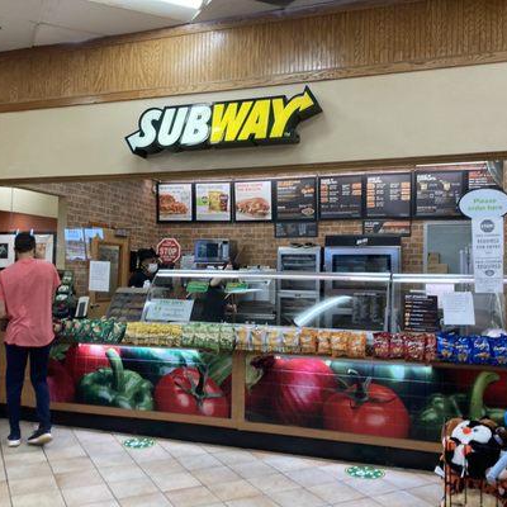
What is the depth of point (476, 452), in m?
2.021
